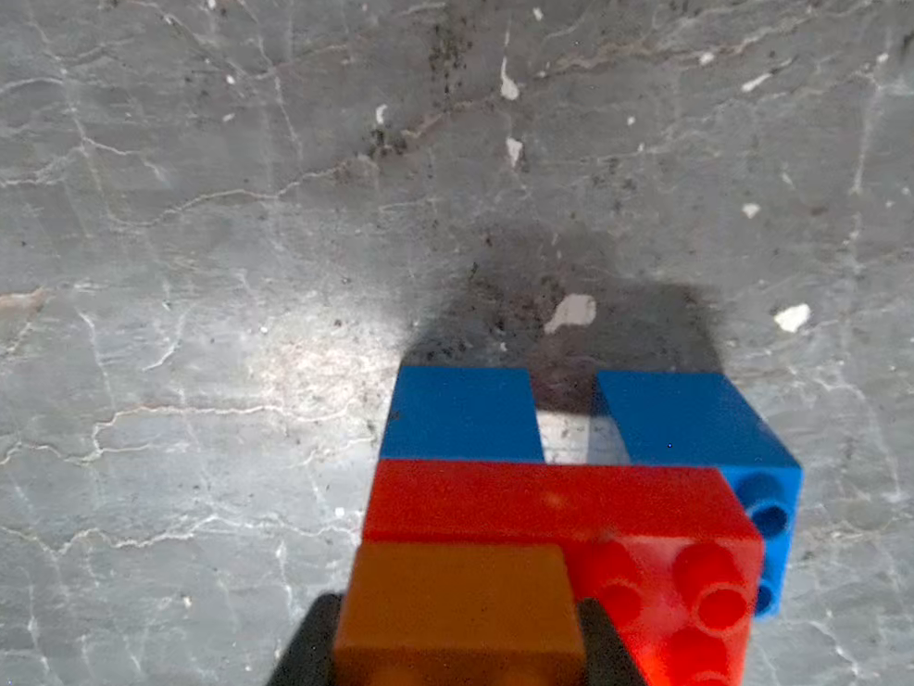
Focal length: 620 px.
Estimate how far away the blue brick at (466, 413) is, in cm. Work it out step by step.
Physical span ≈ 3.1 cm
Edges: (390, 411), (536, 415)
Span in pixels = sqrt((536 - 390)^2 + (415 - 411)^2) = 146 px
Distance = focal length * physical span / span in pixels = 620 * 3.1 / 146 = 13.2 cm
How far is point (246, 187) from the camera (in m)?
0.14
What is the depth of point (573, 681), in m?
0.07
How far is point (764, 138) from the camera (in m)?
0.14
